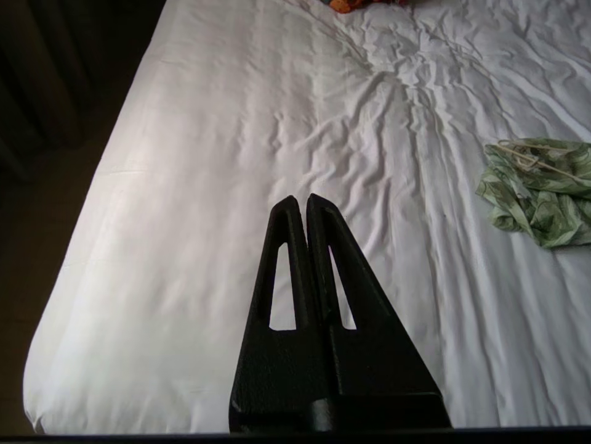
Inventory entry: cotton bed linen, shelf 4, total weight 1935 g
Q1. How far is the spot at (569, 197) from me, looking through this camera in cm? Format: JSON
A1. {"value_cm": 63.5}

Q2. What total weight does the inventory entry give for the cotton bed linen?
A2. The entry gives a total weight of 1935 g.

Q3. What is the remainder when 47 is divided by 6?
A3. The remainder is 5

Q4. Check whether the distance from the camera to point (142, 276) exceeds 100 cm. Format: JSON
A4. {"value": false}

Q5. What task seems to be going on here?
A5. Possibly picking up items or tidying

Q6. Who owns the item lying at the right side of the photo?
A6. The photo doesn't show who owns it, so I can't tell.

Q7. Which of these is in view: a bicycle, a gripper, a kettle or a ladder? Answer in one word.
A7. Gripper

